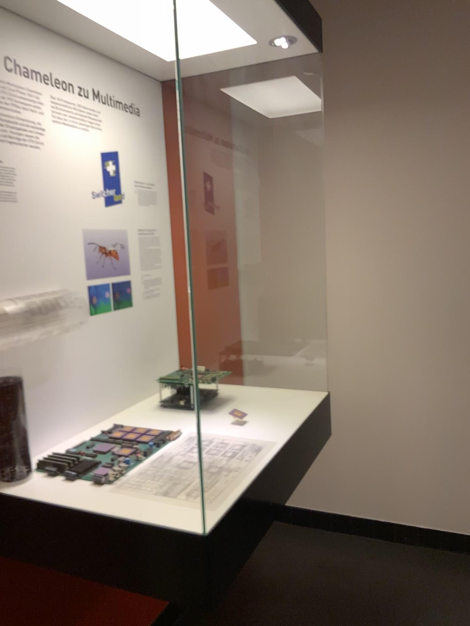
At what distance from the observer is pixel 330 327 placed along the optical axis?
2.43 metres

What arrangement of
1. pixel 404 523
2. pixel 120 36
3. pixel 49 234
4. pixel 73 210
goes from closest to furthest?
pixel 120 36
pixel 49 234
pixel 73 210
pixel 404 523

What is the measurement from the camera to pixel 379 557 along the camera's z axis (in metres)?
2.30

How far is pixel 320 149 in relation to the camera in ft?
7.73

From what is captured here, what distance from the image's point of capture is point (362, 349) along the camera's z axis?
240 cm

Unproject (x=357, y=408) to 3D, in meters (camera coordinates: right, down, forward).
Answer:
(0.57, 0.47, 2.44)

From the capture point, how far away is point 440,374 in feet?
7.47

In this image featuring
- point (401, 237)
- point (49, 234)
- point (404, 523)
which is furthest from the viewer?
point (404, 523)

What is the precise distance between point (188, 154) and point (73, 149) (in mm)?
763

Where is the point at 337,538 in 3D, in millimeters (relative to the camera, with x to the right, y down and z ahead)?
(482, 1077, 2438)

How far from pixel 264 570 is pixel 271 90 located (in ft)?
6.28

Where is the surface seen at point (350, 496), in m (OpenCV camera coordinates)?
(0.55, 0.91, 2.50)

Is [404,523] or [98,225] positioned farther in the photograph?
[404,523]

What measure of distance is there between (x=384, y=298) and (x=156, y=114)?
1.23 meters

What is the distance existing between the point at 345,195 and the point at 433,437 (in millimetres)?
1141

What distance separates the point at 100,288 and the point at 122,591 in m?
1.13

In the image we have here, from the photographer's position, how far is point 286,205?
2.45 metres

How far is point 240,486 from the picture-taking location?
1.13 metres

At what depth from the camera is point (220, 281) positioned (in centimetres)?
240

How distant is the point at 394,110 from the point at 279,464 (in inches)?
63.8

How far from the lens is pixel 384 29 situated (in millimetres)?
2197

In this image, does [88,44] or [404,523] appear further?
[404,523]

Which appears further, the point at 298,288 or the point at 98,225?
the point at 298,288
